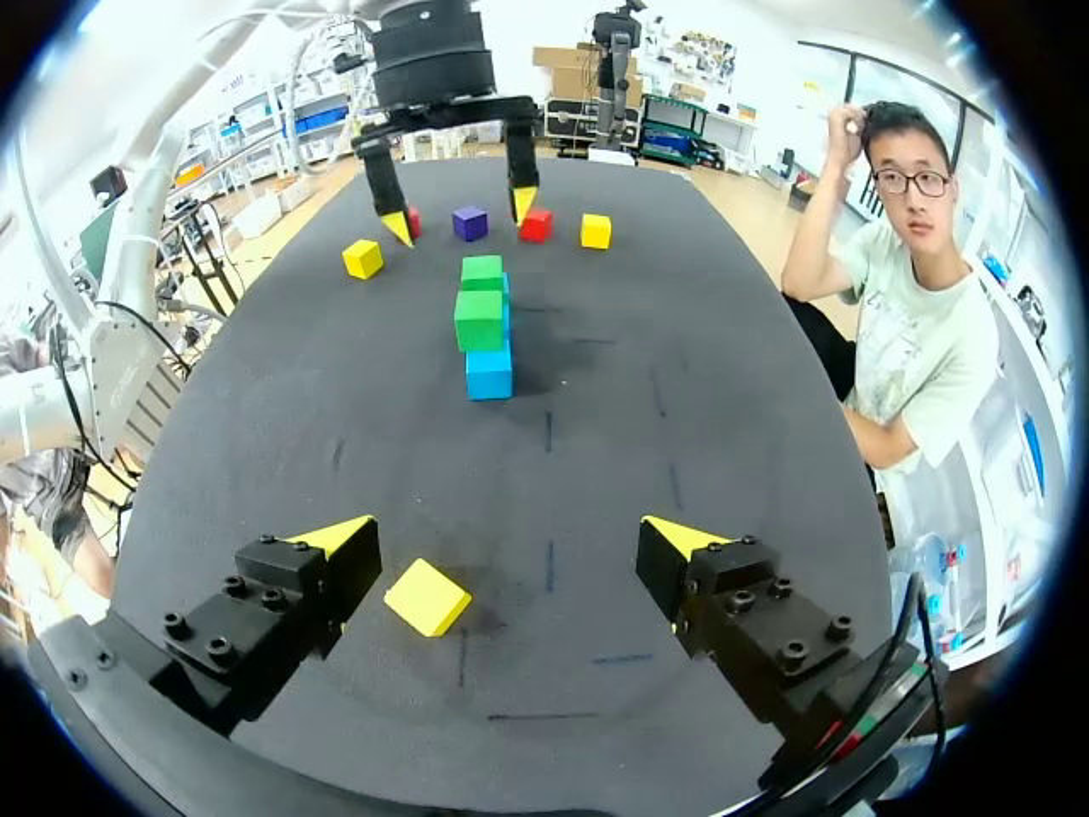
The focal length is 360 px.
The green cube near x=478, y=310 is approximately 3.0 centimeters in width.
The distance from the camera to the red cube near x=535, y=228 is 37.5 centimeters.
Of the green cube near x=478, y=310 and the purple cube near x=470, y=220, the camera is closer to the green cube.
